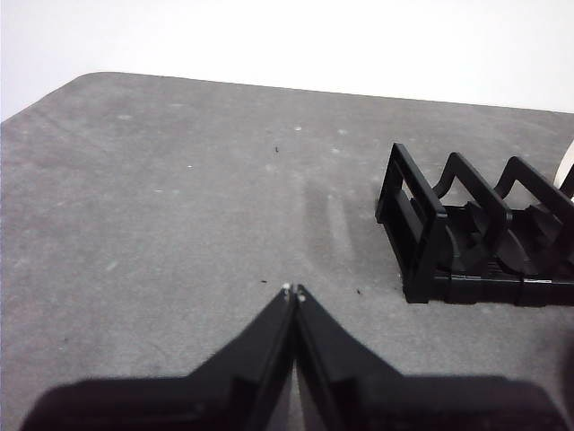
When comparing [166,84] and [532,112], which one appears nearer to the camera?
[166,84]

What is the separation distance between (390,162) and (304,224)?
0.098 metres

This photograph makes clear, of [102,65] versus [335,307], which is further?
[102,65]

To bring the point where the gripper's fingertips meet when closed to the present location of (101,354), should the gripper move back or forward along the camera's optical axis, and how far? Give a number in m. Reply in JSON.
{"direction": "forward", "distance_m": 0.111}

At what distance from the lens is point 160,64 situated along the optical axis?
72.6 centimetres

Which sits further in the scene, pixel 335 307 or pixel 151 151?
pixel 151 151

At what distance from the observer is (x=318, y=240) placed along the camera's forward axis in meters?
0.360

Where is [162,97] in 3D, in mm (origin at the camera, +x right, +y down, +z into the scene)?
(-203, -184, 635)

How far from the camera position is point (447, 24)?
691 mm

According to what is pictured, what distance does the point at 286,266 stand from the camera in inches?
12.84

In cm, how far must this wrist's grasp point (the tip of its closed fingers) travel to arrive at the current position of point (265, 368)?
5.1

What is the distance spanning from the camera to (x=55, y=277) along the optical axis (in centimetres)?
29.3

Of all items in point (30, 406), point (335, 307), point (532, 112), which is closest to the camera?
point (30, 406)

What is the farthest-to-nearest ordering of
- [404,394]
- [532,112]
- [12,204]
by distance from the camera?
[532,112], [12,204], [404,394]

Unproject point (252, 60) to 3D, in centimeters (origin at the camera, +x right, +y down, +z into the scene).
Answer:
(-7.3, -27.6, 72.4)

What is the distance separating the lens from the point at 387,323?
0.287 m

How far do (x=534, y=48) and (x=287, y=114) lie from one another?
1.499ft

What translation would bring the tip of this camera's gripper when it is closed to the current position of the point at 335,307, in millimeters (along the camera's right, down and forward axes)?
(30, 39, 162)

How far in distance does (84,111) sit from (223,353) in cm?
56.6

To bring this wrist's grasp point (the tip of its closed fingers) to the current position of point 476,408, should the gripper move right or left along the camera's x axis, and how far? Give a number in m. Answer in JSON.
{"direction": "right", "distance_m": 0.023}

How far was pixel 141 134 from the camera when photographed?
0.511 metres

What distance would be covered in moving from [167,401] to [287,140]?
0.502 meters

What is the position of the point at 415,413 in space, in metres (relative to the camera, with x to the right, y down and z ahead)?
(0.015, 0.025, 0.052)

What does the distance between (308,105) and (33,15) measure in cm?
48.4

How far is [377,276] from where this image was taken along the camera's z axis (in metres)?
0.328

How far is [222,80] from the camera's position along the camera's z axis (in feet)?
2.438

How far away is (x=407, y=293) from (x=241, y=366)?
248 mm
